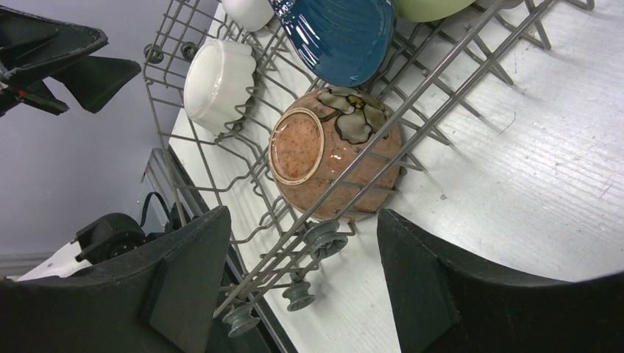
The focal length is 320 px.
Where would you grab the dish rack at (432,43), its right or left side, to pull it in toward the middle of the image?
Answer: left
Sliding the dish rack at (432,43) straight sideways out of the frame, which way is the shorter trip, left or right?
Answer: right
